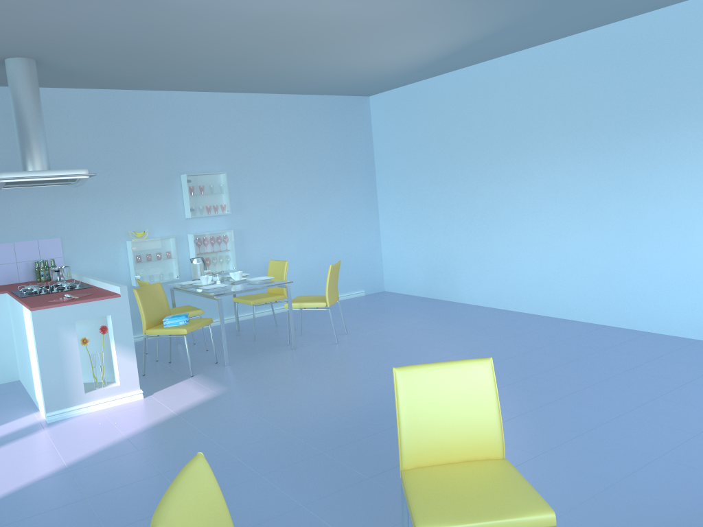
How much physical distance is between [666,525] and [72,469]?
2.77 m

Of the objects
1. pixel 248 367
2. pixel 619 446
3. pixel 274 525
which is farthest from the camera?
pixel 248 367

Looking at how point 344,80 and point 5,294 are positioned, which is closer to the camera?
point 5,294

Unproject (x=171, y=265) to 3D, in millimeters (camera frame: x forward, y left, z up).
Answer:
(6176, 1828, -24)

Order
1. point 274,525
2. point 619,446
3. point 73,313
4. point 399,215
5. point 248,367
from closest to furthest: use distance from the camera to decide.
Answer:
1. point 274,525
2. point 619,446
3. point 73,313
4. point 248,367
5. point 399,215

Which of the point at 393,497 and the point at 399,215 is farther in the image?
the point at 399,215

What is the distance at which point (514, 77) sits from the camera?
5808 mm

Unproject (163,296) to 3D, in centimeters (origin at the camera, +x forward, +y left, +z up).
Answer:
(506, 157, -28)

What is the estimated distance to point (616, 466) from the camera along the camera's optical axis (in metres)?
2.70

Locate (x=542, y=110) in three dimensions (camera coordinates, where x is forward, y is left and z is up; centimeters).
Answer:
(555, -174, 139)

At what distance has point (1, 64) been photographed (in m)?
4.66

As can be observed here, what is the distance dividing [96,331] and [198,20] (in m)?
2.28

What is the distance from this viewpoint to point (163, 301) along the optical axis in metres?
5.05

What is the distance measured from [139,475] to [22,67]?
3226 mm

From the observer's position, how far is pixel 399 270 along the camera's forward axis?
765 centimetres

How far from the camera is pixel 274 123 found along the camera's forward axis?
695 cm

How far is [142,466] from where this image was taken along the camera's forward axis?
313cm

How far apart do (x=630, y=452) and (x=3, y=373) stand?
4.66m

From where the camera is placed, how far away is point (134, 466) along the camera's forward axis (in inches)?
123

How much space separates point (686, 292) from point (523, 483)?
11.2 feet

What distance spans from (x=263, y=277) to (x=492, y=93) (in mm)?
2892

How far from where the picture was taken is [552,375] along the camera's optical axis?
402cm
